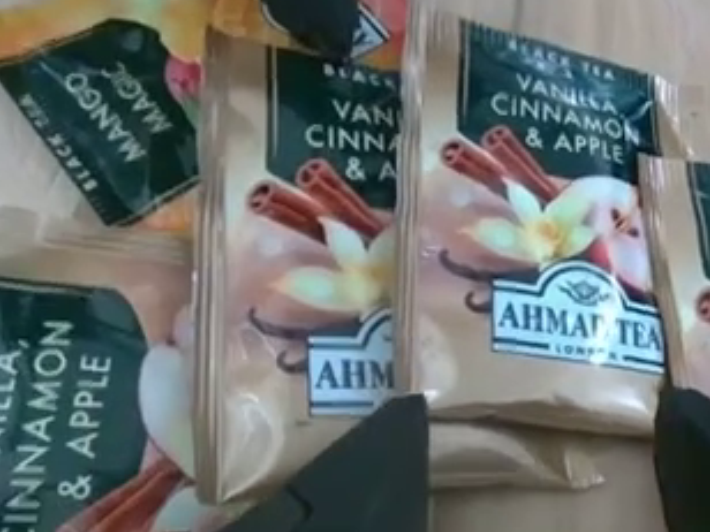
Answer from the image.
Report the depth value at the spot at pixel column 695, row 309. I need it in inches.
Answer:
5.0
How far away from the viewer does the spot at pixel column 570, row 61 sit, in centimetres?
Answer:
14.8
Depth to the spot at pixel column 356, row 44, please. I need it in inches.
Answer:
5.9
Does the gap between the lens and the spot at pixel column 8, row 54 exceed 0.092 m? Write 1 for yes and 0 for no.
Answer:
1
